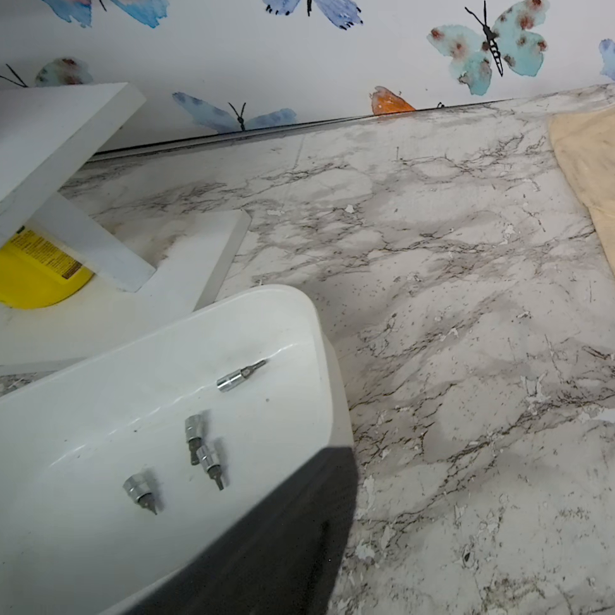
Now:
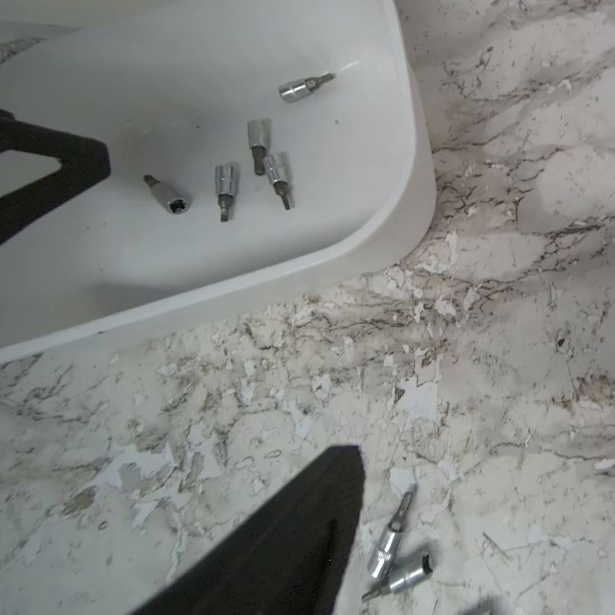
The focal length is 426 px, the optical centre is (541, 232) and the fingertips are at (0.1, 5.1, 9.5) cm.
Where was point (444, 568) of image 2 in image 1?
out of view
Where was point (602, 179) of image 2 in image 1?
[487, 401]
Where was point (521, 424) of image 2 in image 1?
out of view
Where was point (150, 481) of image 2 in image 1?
out of view
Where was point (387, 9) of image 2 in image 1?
[306, 306]
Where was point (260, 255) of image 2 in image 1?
[192, 538]
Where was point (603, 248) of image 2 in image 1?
[494, 460]
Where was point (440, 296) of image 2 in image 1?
[360, 541]
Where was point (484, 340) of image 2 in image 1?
[401, 574]
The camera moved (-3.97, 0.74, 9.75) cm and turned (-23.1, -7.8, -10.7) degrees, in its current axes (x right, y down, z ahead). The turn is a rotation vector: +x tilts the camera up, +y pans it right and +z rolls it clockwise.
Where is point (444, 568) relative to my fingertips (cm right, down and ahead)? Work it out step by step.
In image 1: out of view, so can't triangulate
Estimated depth ~ 20.1 cm
Right of the camera ~ -4.6 cm
Down from the camera ~ 14.8 cm
Offset = (right, down, depth) - fingertips = (-4.6, 14.8, 20.1) - (0.1, 5.1, 9.5) = (-4.7, 9.7, 10.6) cm
Between the fingers? no
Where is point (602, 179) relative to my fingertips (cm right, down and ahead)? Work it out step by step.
In image 1: (487, 401)
Lens distortion: small
Without the rotation = (487, 401) rotated by (23.1, 7.8, 10.7) degrees = (535, 215)
Shift in x = 535 - 602 = -67 px
Pixels from centre = 535 - 541 = -6 px
Depth = (focal length * move right - pixels from centre * move ahead) / shift = (426 * (-3.97) - (-6) * 9.75) / (-67) = (-1691.22 - (-58.5)) / (-67) = -1632.72 / (-67) = 24.4 cm
Right of the camera = (x - centre x) * depth / focal length = (602 - 541) * 24.4 / 426 = 3.5 cm
Down from the camera = (y - centre y) * depth / focal length = (179 - 232) * 24.4 / 426 = -3.0 cm
Offset = (right, down, depth) - fingertips = (3.5, -3.0, 24.4) - (0.1, 5.1, 9.5) = (3.4, -8.1, 14.9) cm
Between the fingers? no
